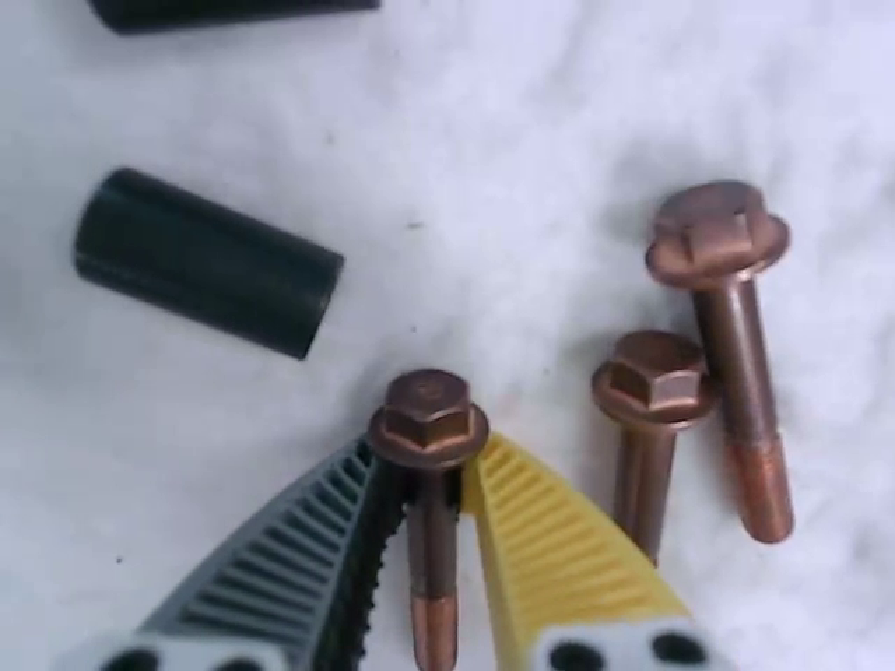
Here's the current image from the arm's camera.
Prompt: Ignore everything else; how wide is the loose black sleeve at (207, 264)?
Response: 2.0 centimetres

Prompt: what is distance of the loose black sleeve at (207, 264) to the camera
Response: 10.6 centimetres

